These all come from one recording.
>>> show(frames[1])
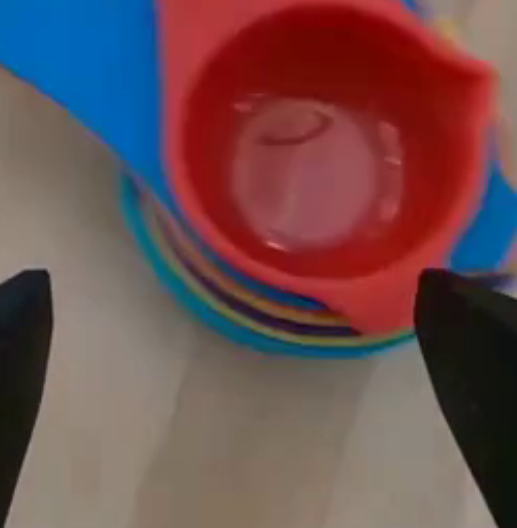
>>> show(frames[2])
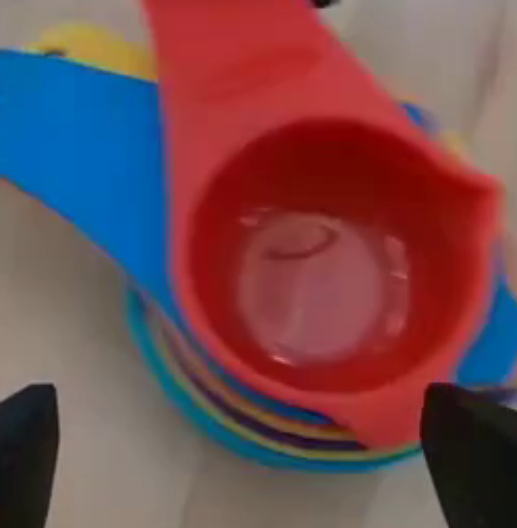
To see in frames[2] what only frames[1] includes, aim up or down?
down
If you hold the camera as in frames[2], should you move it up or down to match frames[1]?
down
